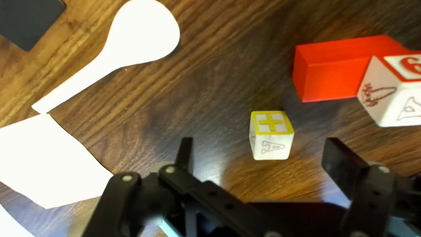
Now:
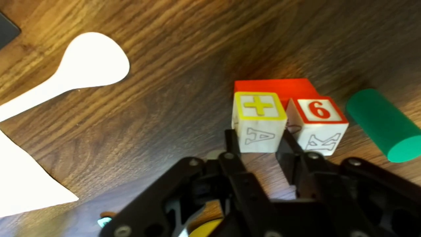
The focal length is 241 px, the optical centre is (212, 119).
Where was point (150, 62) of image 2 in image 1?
[201, 30]
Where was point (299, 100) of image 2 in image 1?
[386, 58]
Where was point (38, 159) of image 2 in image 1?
[89, 147]
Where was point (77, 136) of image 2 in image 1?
[125, 121]
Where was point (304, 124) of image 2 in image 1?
[400, 84]
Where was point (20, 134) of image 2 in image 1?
[71, 122]
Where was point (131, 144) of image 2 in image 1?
[179, 128]
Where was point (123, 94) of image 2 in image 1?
[172, 71]
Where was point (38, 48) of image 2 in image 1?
[83, 25]
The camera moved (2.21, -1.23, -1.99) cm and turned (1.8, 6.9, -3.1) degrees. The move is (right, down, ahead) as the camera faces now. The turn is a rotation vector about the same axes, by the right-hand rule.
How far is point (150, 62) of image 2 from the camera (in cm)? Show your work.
Match in image 1: (201, 30)
Lens distortion: small
Corrected for the turn = (201, 30) rotated by (-1.8, -6.9, 3.1) degrees = (177, 36)
Disparity in x = 177 − 150 = 27 px
Pixels from centre = 177 − 212 = -35 px
Depth = (focal length × move right − pixels from centre × move ahead) / disparity = (241 × 2.21 − (-35) × (-1.99)) / 27 = (532.61 − 69.65) / 27 = 462.96 / 27 = 17.1 cm
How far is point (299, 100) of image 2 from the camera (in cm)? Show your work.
Match in image 1: (386, 58)
Lens distortion: small
Corrected for the turn = (386, 58) rotated by (-1.8, -6.9, 3.1) degrees = (347, 78)
Disparity in x = 347 − 299 = 48 px
Pixels from centre = 347 − 212 = 135 px
Depth = (focal length × move right − pixels from centre × move ahead) / disparity = (241 × 2.21 − 135 × (-1.99)) / 48 = (532.61 − (-268.65)) / 48 = 801.26 / 48 = 16.7 cm
